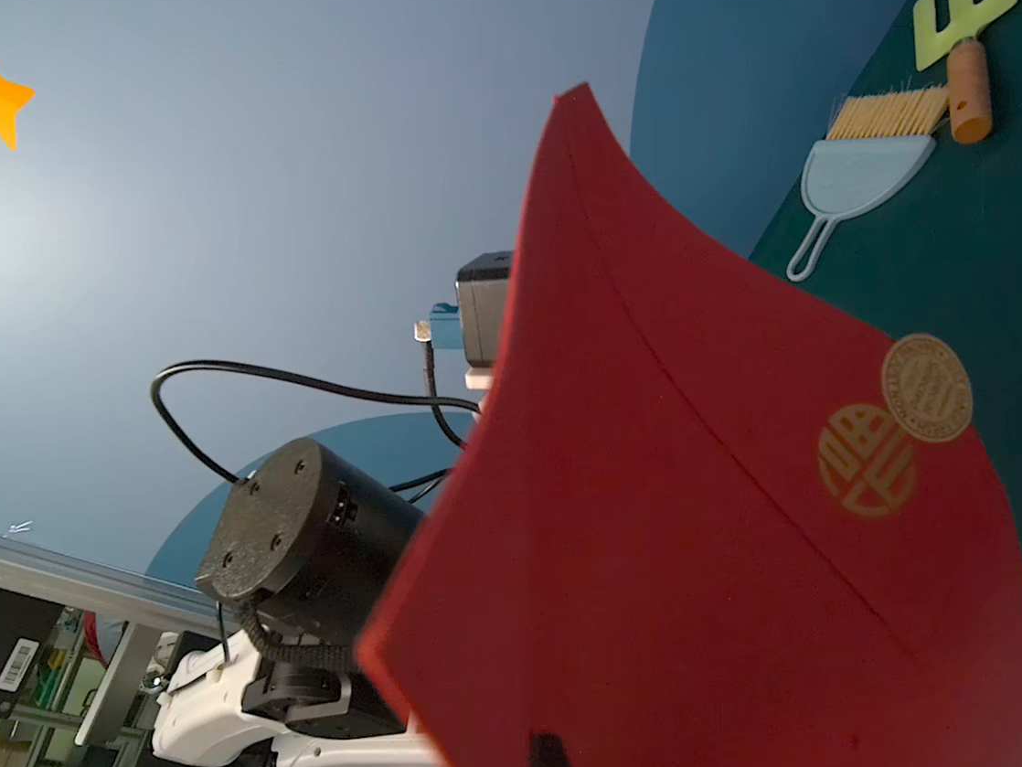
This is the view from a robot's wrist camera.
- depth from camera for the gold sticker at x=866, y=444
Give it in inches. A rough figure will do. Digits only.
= 5
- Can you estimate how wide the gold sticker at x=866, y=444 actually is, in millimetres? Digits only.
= 25
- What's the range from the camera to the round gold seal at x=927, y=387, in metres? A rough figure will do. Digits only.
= 0.15
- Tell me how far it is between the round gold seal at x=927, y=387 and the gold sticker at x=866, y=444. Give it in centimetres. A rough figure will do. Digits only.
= 3
